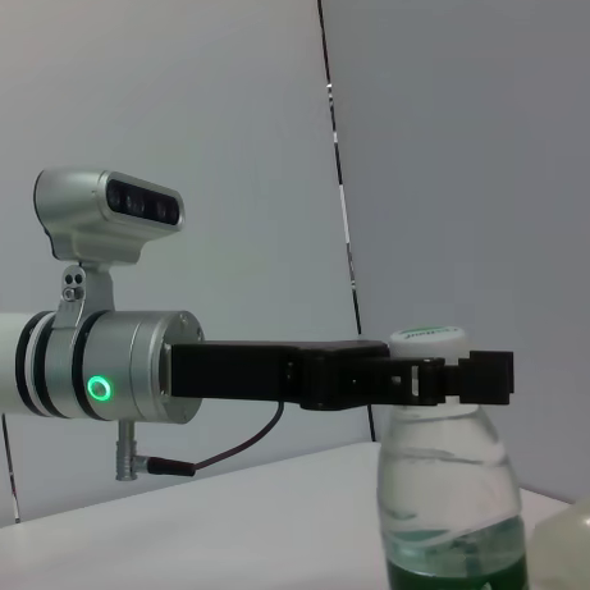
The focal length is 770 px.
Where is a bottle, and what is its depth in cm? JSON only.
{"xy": [452, 531], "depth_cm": 32.9}
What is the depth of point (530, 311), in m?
0.627
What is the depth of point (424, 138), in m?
0.721
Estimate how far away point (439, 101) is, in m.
0.693
